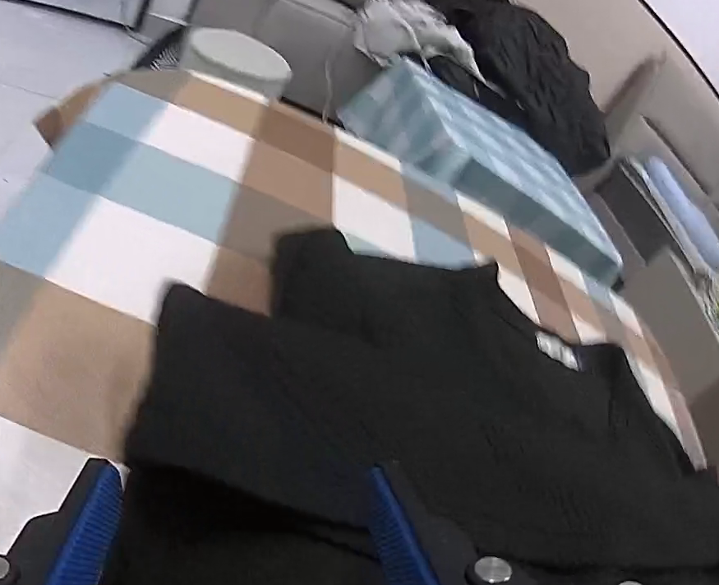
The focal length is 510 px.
Give me the direct distance from the surface at (62, 452) to the surface at (155, 225). Answer: roughly 5.6 inches
Tell me whether the surface at (85, 58) is closer to the camera than the surface at (401, 504). Answer yes or no. Answer: No
Of the surface at (62, 452) and the surface at (273, 437), which has the smaller depth? Answer: The nearer one is the surface at (62, 452).
Which is farther out, the surface at (155, 225) or the surface at (578, 215)? Answer: That's the surface at (578, 215).
Roughly how far is the surface at (401, 504) from the surface at (578, 215) in the actual scene? Answer: ~58.9 inches
